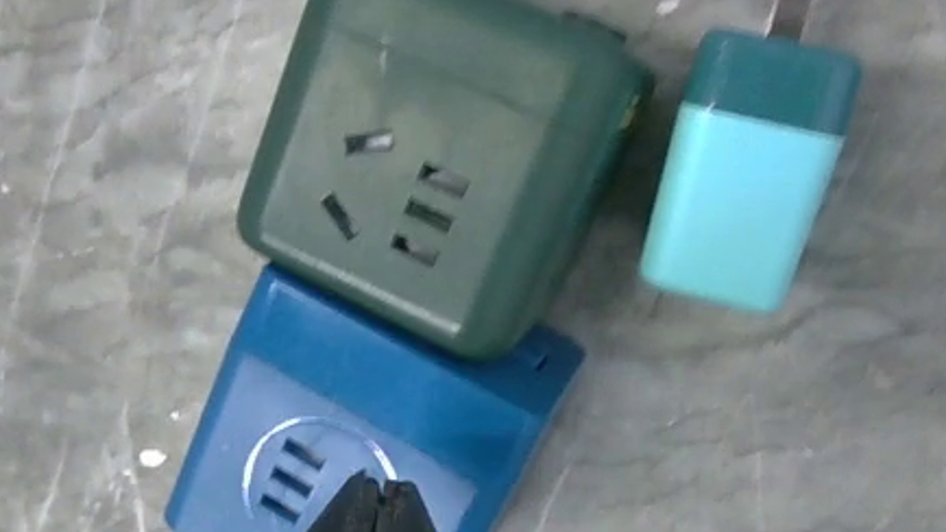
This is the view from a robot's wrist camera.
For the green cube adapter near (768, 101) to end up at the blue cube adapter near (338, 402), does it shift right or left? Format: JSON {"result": "left"}
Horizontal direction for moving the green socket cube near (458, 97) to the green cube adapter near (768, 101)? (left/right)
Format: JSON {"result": "right"}
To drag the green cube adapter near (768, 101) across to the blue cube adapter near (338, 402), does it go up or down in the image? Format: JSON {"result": "down"}
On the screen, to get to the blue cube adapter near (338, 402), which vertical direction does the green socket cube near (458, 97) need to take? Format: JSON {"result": "down"}
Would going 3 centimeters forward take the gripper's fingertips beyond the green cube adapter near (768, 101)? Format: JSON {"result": false}
